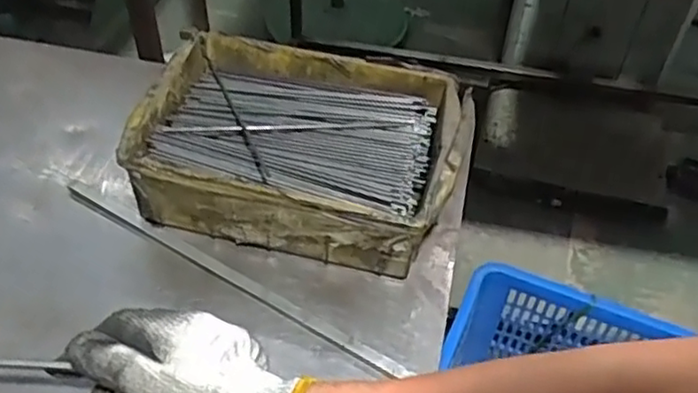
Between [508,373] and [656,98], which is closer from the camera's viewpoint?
[508,373]

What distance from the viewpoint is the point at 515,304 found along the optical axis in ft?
3.543

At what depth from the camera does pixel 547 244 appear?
1.462 metres

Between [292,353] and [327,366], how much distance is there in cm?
2.6

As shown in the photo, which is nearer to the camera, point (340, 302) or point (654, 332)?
point (340, 302)

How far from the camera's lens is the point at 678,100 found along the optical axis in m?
1.627

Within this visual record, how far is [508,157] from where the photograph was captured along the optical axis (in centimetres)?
153.4

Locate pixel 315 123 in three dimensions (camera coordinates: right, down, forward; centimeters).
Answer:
(-2.8, -6.1, 56.0)

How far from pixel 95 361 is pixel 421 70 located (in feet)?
1.149

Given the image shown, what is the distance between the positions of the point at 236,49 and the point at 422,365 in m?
0.327

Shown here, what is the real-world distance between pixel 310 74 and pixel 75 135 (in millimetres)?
227

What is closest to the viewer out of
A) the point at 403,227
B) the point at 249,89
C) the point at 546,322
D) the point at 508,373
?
the point at 508,373

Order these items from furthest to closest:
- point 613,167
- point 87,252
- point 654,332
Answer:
point 613,167, point 654,332, point 87,252

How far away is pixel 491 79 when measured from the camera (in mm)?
1713

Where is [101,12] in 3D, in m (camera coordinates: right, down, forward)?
(-0.709, -0.526, 1.917)

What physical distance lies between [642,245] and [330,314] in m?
1.178

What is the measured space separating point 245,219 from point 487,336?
28.37 inches

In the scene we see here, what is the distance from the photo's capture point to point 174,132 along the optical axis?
54.2cm

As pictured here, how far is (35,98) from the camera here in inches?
25.75

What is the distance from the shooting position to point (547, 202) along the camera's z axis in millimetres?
1503

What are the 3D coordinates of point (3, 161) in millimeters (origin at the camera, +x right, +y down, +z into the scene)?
(-304, -31, 591)

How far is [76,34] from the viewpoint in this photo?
1967mm

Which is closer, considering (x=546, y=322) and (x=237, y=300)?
(x=237, y=300)
